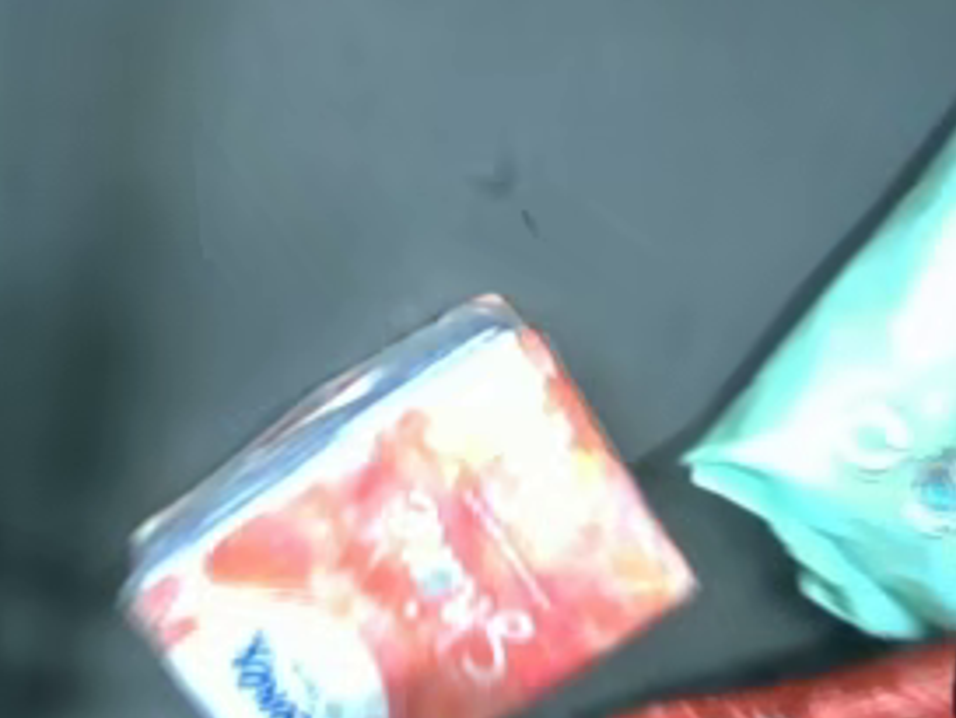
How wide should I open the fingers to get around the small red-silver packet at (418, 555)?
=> It's about 7.0 cm across.
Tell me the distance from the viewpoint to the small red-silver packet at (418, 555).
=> That's 16.6 cm.
